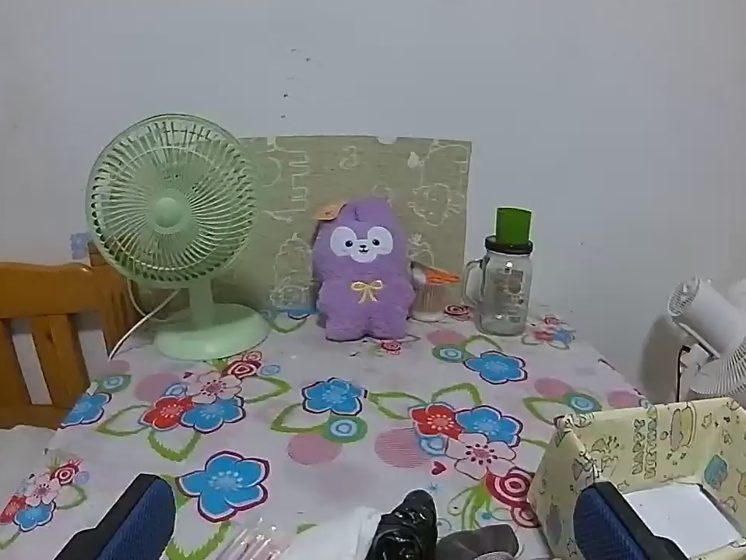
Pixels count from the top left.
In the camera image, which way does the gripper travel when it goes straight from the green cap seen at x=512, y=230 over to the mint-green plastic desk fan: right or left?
Left
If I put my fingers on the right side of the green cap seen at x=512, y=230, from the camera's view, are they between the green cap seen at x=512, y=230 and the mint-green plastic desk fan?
No
